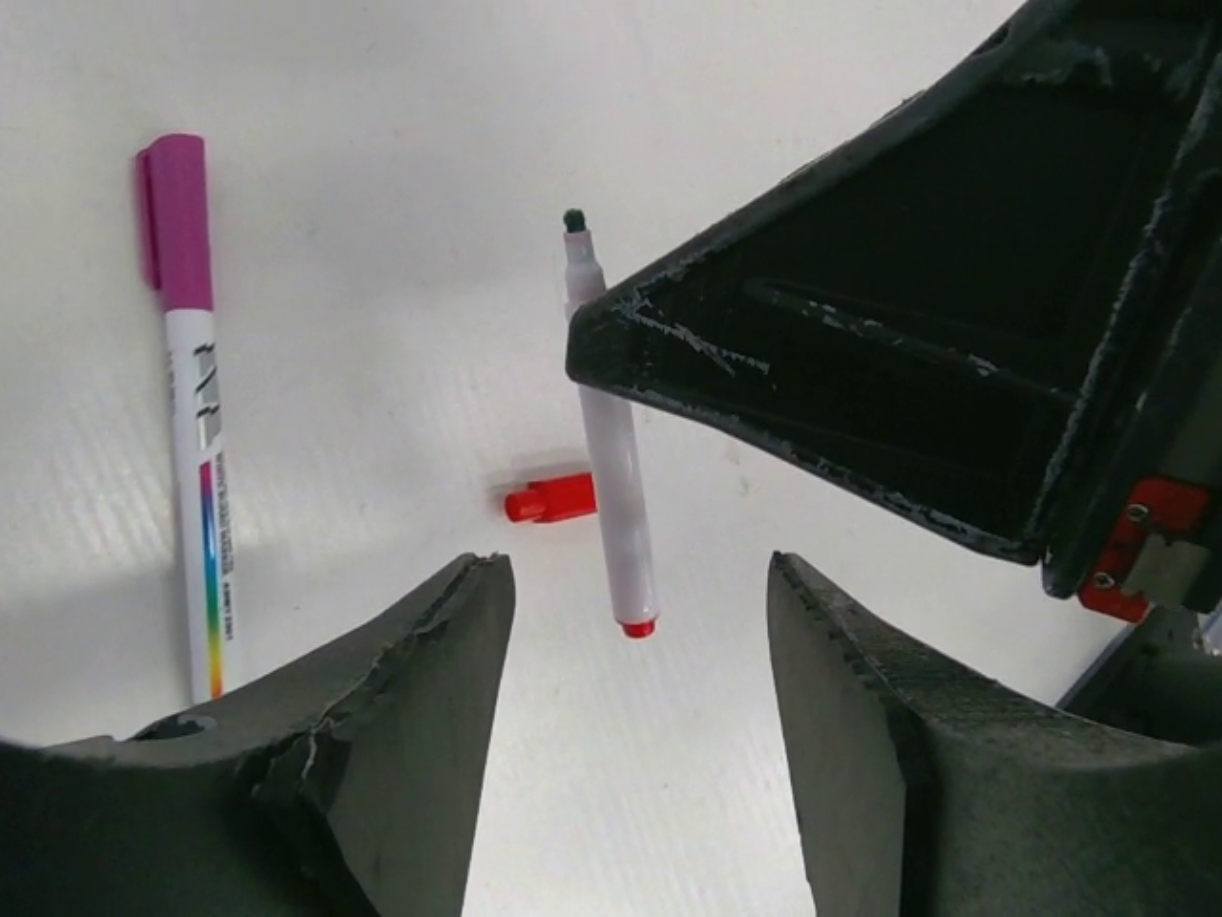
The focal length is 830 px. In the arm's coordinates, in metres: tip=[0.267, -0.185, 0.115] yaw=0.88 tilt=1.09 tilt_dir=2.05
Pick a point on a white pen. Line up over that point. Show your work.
White pen: at (610, 425)
Where the gripper would land: (415, 554)
Gap right in the picture ≈ 0.000 m
Gap up in the picture ≈ 0.027 m
Picture right, in the arm's axes = (cos(yaw), sin(yaw)) = (cos(0.88), sin(0.88)) = (0.637, 0.771)
Picture up, in the arm's axes = (-sin(yaw), cos(yaw)) = (-0.771, 0.637)
Move = gap right · picture right + gap up · picture up = 0.000 · (0.637, 0.771) + 0.027 · (-0.771, 0.637) = (-0.021, 0.017) m
Target = tip + move = (0.267, -0.185) + (-0.021, 0.017) = (0.246, -0.168) m
Distance to move = √((-0.021)² + 0.017²) = 0.027 m
Lined up before the move (within 0.02 m)? 0.027 ≥ 0.02, so no
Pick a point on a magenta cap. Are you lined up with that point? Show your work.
Magenta cap: at (172, 190)
Where the gripper would land: (415, 554)
Gap right in the picture ≈ -0.067 m
Gap up in the picture ≈ 0.085 m
Picture right, in the arm's axes = (cos(yaw), sin(yaw)) = (cos(0.88), sin(0.88)) = (0.637, 0.771)
Picture up, in the arm's axes = (-sin(yaw), cos(yaw)) = (-0.771, 0.637)
Move = gap right · picture right + gap up · picture up = -0.067 · (0.637, 0.771) + 0.085 · (-0.771, 0.637) = (-0.108, 0.002) m
Target = tip + move = (0.267, -0.185) + (-0.108, 0.002) = (0.159, -0.183) m
Distance to move = √((-0.108)² + 0.002²) = 0.108 m
Lined up (within 0.02 m)? 0.108 ≥ 0.02, so no
